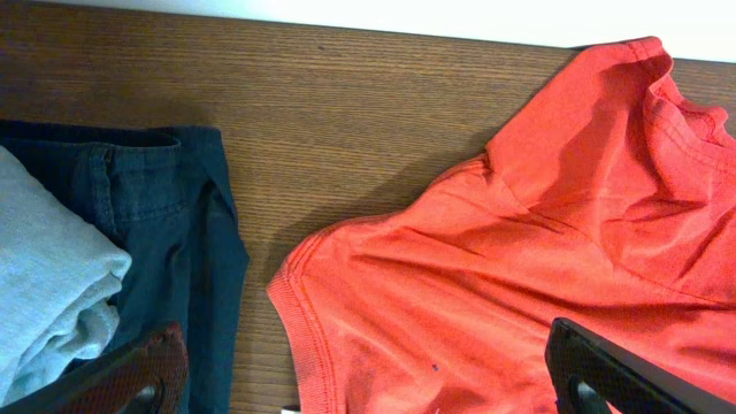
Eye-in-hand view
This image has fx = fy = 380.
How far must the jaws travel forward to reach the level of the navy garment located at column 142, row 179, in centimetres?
10.4 centimetres
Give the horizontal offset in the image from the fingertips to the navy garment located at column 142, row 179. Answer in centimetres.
Left: 11.4 centimetres
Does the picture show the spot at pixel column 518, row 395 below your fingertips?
Yes
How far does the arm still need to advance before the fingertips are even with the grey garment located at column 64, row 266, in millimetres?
58 millimetres
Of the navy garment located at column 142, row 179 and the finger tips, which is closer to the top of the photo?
The navy garment located at column 142, row 179
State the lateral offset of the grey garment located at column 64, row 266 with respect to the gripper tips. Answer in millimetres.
Left: 128 millimetres
